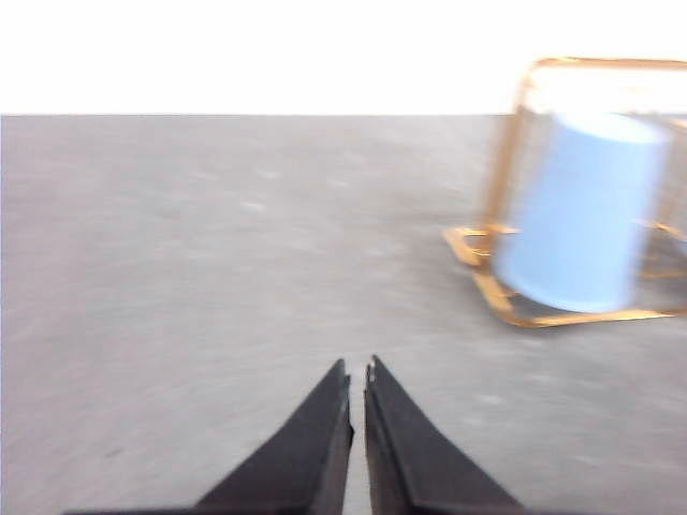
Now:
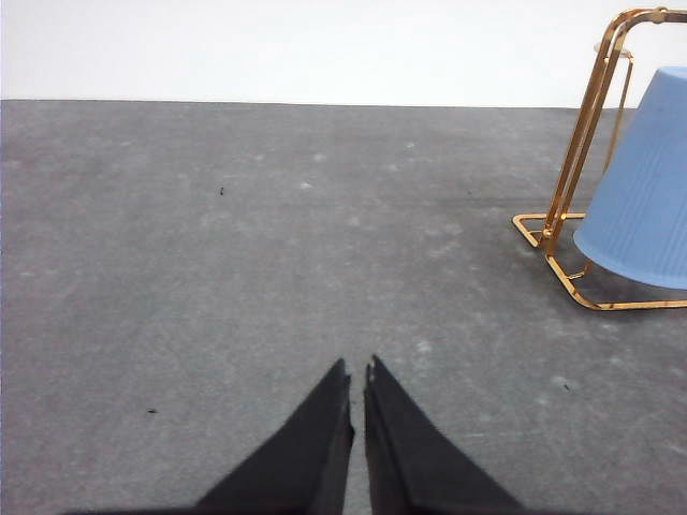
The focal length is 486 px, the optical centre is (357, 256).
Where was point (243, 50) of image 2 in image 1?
[187, 63]
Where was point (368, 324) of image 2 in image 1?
[320, 352]
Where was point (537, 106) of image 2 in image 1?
[477, 113]
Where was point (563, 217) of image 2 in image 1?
[493, 240]
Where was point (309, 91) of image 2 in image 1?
[257, 102]
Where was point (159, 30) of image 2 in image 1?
[100, 43]
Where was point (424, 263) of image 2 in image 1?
[371, 286]
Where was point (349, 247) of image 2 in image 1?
[300, 272]
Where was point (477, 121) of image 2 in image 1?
[420, 131]
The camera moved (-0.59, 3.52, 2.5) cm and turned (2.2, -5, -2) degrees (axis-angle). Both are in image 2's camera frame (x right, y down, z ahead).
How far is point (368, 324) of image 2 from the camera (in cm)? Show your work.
Same point in image 1: (320, 352)
Lens distortion: small
Without the rotation = (320, 352) rotated by (-2.2, 5, 2) degrees = (359, 371)
Parallax in y = 371 - 324 = 47 px
Pixels from centre = 371 - 256 = 115 px
Depth = (focal length × move down - pixels from centre × move ahead) / parallax = (486 × 3.52 - 115 × 2.5) / 47 = (1710.72 - 287.5) / 47 = 1423.22 / 47 = 30.3 cm
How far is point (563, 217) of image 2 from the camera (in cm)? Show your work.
Same point in image 1: (493, 240)
Lens distortion: small
Without the rotation = (493, 240) rotated by (-2.2, 5, 2) degrees = (540, 264)
Parallax in y = 264 - 217 = 47 px
Pixels from centre = 264 - 256 = 8 px
Depth = (focal length × move down - pixels from centre × move ahead) / parallax = (486 × 3.52 - 8 × 2.5) / 47 = (1710.72 - 20) / 47 = 1690.72 / 47 = 36.0 cm
